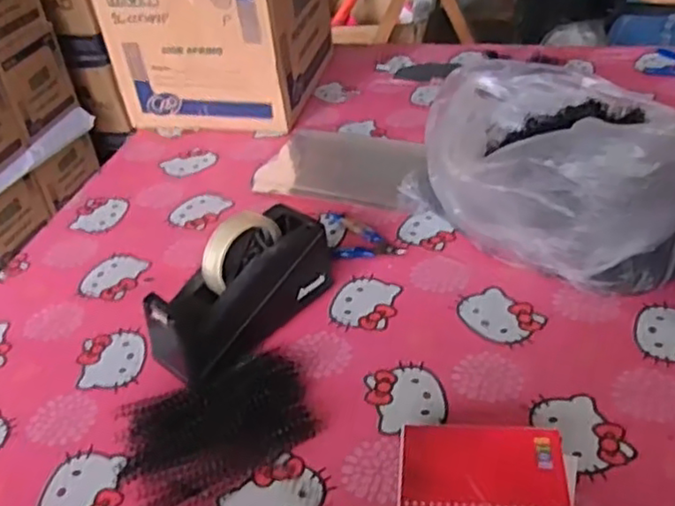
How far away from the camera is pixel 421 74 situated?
4.074ft

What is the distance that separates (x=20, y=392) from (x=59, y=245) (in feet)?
0.88

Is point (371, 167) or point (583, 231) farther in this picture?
point (371, 167)

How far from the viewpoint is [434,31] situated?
257.6cm

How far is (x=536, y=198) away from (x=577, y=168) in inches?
2.01

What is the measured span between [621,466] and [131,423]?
1.460 feet

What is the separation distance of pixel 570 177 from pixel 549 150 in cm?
3.6

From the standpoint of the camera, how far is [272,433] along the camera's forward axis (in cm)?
62.8

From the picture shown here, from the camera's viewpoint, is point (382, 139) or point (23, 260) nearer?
point (23, 260)

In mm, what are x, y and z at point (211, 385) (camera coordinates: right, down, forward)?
(-125, 131, 670)

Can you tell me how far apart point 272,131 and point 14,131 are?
1.45 m

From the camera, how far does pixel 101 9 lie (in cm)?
106.1

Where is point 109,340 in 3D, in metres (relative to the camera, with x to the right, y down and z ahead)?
(-0.257, 0.098, 0.763)

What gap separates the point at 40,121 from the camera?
92.14 inches

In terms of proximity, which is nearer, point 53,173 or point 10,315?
point 10,315

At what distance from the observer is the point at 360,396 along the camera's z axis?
65.6 centimetres

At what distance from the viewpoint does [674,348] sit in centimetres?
66.8

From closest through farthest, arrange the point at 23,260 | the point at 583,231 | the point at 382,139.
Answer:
the point at 583,231, the point at 23,260, the point at 382,139

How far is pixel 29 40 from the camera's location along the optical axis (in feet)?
7.48

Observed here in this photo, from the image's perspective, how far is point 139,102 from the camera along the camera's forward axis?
115.5 cm

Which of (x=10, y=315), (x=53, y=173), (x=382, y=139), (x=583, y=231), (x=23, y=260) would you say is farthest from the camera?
(x=53, y=173)

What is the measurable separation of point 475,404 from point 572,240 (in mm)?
211

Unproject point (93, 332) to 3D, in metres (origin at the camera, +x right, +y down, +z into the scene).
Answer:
(-0.280, 0.091, 0.777)
